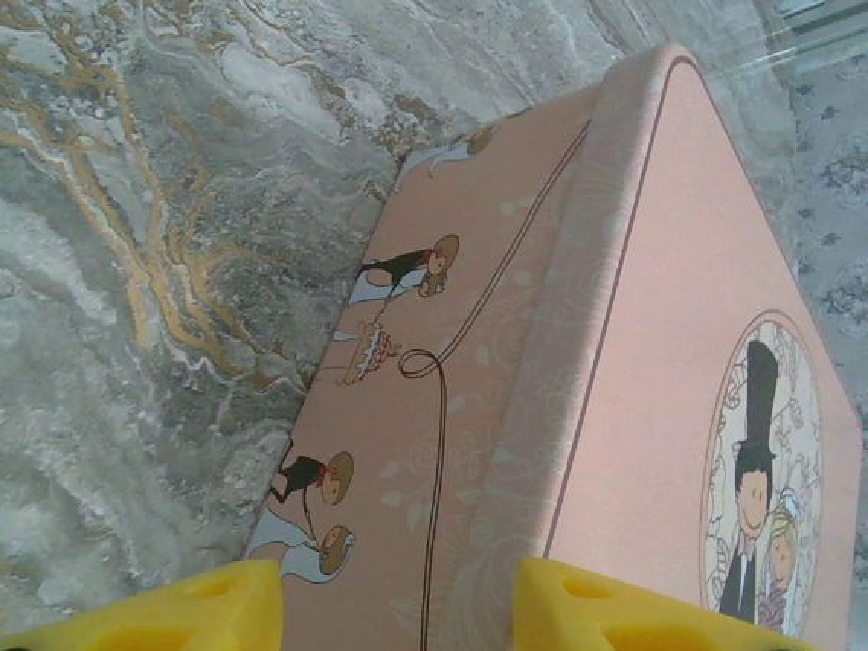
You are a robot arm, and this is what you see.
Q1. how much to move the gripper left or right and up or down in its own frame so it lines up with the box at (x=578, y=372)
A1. 1.3 inches to the right, 0.9 inches up.

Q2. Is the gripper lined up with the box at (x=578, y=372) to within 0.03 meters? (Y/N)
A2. N.

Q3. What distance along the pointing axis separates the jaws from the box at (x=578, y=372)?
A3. About 1.1 inches.

